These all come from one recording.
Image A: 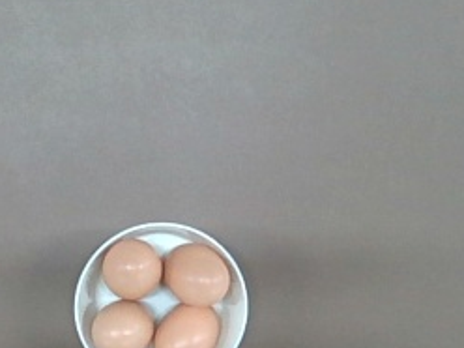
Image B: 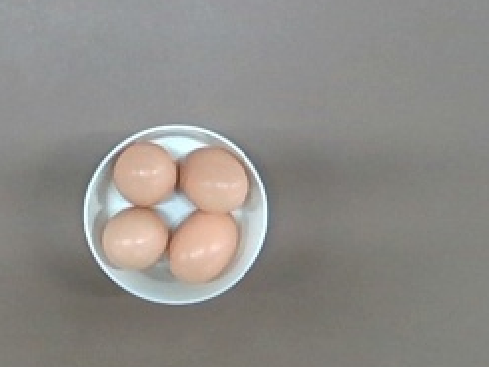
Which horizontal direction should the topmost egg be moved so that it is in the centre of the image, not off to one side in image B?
right
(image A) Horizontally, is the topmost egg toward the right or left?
left
